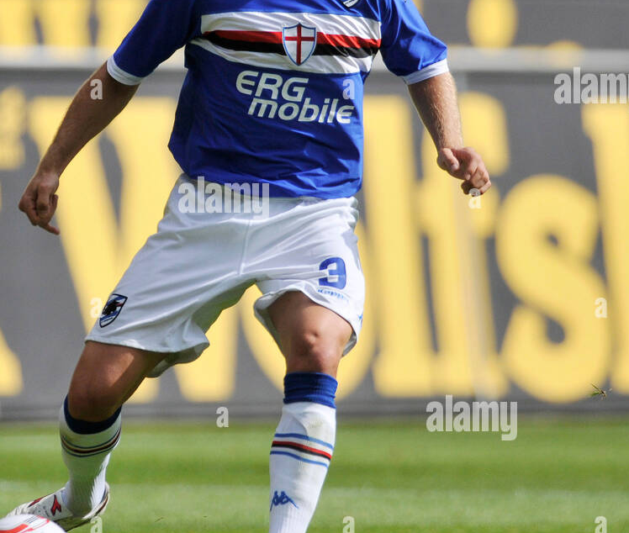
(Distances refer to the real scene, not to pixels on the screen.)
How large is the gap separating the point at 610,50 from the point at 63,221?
535 centimetres

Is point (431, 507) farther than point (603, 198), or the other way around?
point (603, 198)

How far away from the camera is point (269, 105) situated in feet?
19.3

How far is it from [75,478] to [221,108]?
1383 millimetres

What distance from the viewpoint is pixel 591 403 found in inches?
458

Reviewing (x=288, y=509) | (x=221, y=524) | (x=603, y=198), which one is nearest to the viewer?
(x=288, y=509)

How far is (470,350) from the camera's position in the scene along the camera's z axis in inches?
453

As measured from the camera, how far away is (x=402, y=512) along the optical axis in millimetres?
8465

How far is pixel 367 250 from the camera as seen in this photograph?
453 inches

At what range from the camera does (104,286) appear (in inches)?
437

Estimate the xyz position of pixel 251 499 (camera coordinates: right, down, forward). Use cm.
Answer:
(-31, 115, 880)

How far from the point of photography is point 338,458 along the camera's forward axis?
416 inches

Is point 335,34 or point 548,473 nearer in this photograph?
point 335,34

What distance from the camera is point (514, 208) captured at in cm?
1185

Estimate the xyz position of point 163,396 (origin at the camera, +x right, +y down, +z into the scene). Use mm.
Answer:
(-941, 811, 11074)

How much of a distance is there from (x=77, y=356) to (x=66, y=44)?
10.9 ft

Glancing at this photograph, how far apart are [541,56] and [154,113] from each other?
2.70 m

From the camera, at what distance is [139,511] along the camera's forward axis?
8.30 meters

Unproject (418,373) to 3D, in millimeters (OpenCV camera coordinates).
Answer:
(661, 684, 11404)

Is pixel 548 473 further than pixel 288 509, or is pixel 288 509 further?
pixel 548 473

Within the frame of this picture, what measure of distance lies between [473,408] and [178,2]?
610cm

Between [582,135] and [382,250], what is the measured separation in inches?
65.4

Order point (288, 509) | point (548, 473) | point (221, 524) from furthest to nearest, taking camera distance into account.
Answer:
point (548, 473) > point (221, 524) > point (288, 509)
